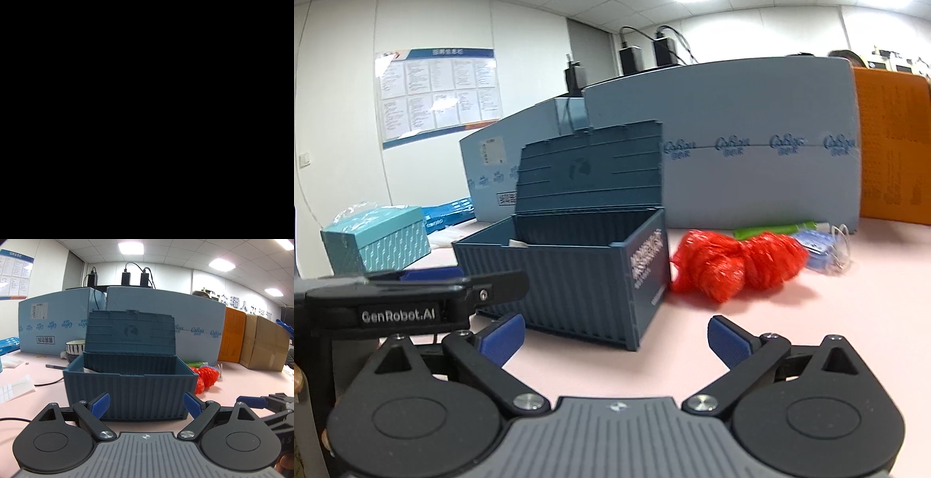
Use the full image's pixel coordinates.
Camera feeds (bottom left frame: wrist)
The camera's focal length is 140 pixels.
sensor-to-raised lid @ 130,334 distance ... 11.8 inches
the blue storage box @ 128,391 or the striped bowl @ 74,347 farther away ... The striped bowl
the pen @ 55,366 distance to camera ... 15.3 inches
